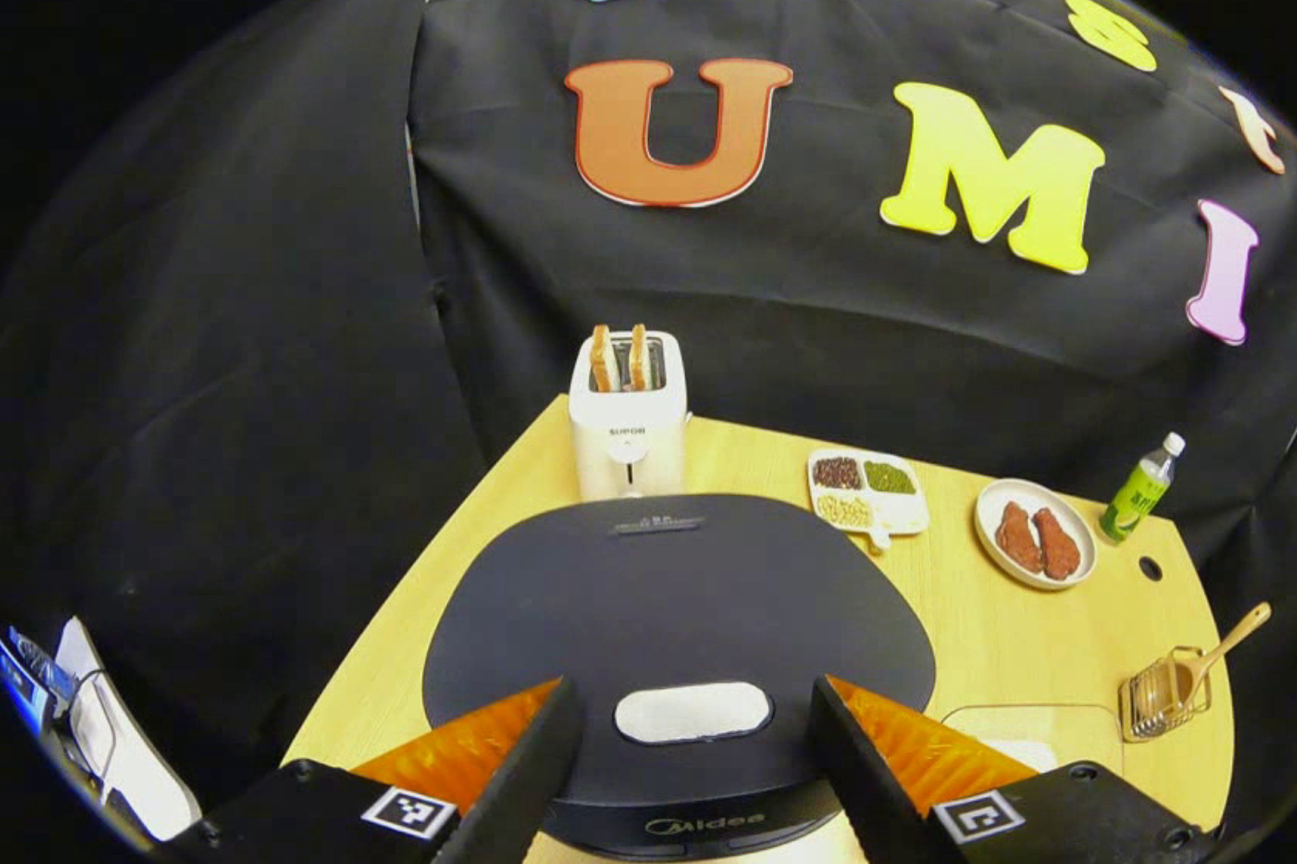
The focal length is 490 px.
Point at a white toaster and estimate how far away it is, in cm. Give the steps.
Position in the image: (628, 432)
Edge pixels: (569, 415), (687, 406)
Span in the image = sqrt((687 - 569)^2 + (415 - 406)^2) = 118 px
Actual span ≈ 11.0 cm
Distance = focal length * actual span / span in the image = 490 * 11.0 / 118 = 45.7 cm
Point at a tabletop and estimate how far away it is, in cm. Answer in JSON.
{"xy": [1041, 640], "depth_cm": 41.5}
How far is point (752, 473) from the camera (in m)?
0.61
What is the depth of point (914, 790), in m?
0.08
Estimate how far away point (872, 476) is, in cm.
60.8
